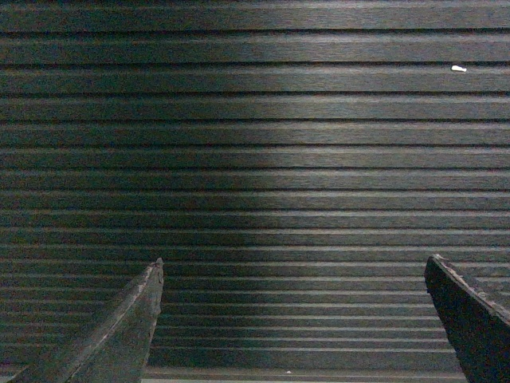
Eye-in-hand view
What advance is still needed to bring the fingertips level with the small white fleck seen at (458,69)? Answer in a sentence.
Measured along the approach axis, the fingertips are short of the small white fleck seen at (458,69) by 0.188 meters.
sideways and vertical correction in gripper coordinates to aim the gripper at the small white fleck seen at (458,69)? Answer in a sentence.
The alignment correction needed for the small white fleck seen at (458,69) in the gripper's own frame is 0.141 meters right and 0.033 meters up.
